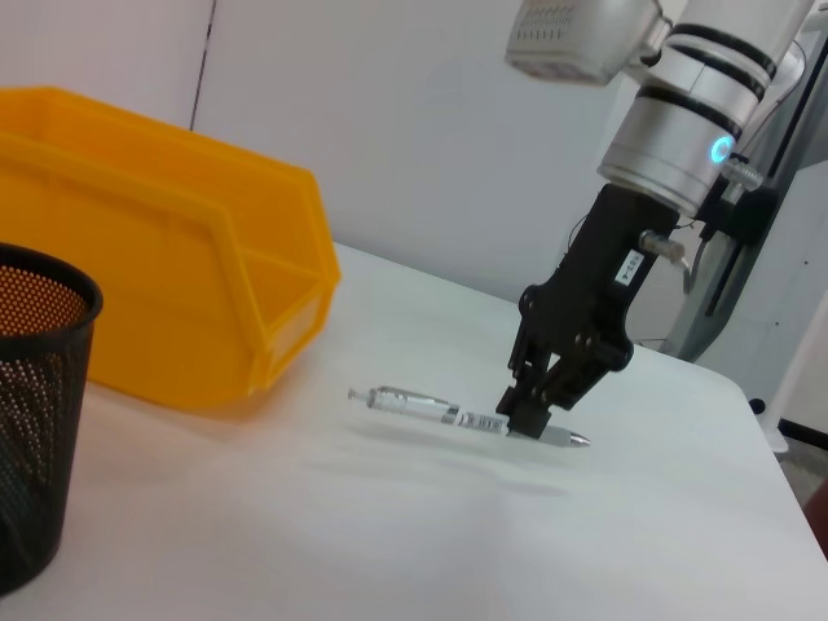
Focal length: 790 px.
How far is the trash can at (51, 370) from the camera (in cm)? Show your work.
Real size ≈ 11.3 cm
Opposite edges: (51, 258), (51, 560)
Size in the image = 560 - 258 = 302 px
Distance from the camera = focal length · real size / size in the image = 790 · 11.3 / 302 = 29.6 cm
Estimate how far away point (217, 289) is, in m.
0.379
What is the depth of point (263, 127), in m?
0.809
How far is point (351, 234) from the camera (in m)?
0.822
